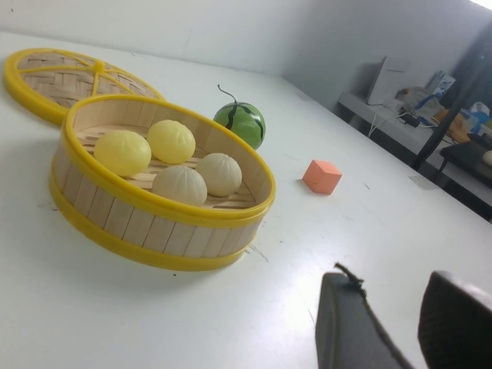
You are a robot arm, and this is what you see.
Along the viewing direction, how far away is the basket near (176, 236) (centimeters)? 39.6 centimeters
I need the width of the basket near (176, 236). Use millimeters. 199 millimeters
